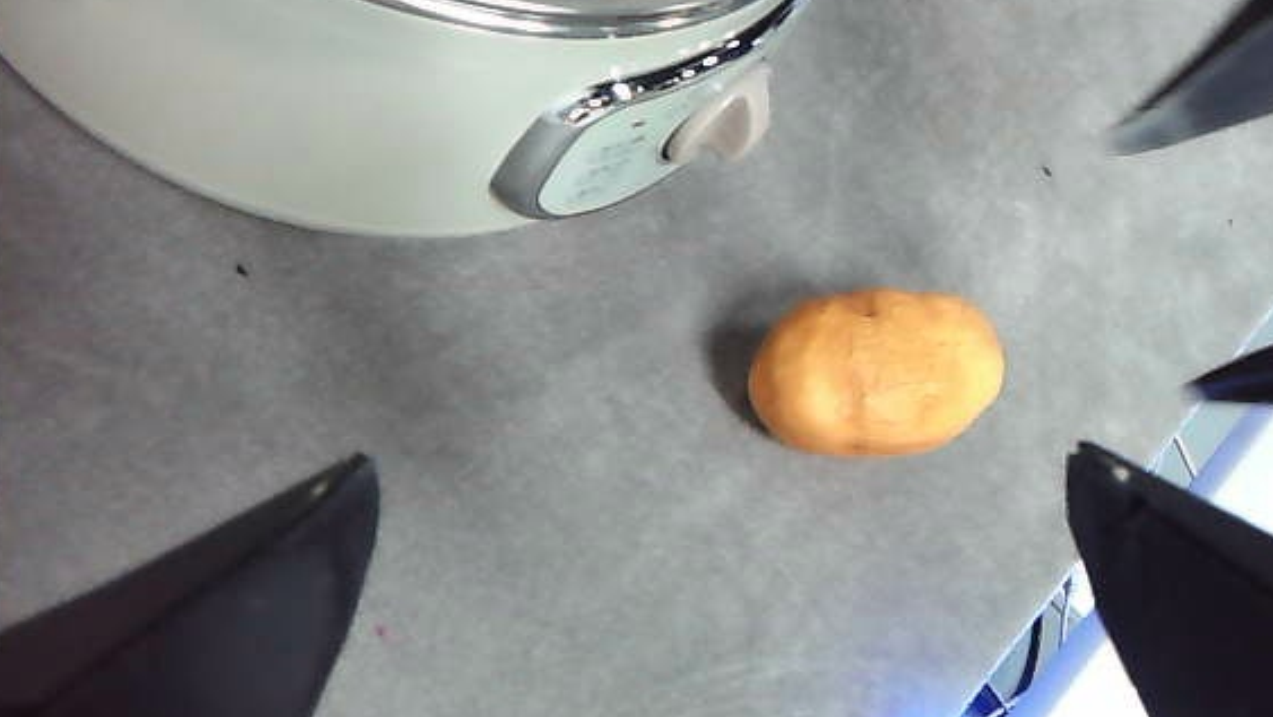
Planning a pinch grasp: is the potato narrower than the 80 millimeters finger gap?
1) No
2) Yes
2)

